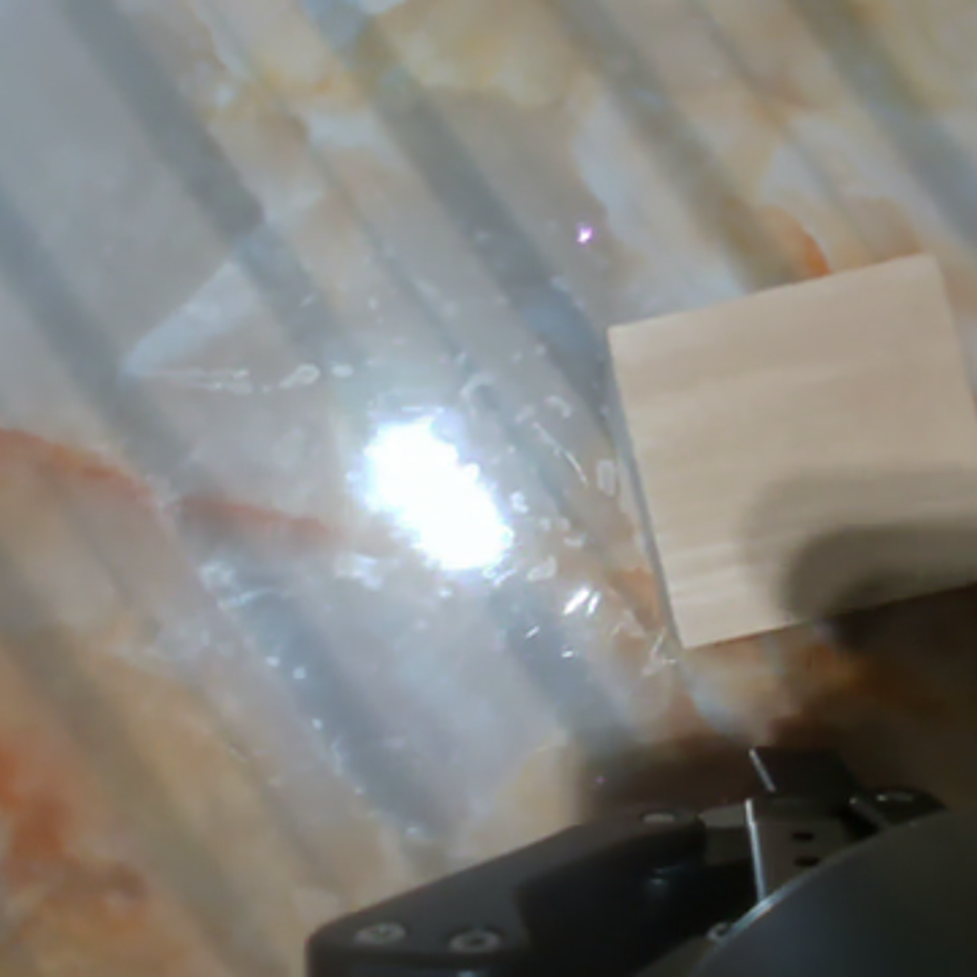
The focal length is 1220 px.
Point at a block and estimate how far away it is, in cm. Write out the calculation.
Position in the image: (807, 443)
Opposite edges: (643, 490), (975, 411)
Size in the image = sqrt((975 - 643)^2 + (490 - 411)^2) = 341 px
Actual size ≈ 6.0 cm
Depth = focal length * actual size / size in the image = 1220 * 6.0 / 341 = 21.5 cm
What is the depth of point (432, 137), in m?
0.28
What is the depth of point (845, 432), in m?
0.22
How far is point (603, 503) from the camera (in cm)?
27.3
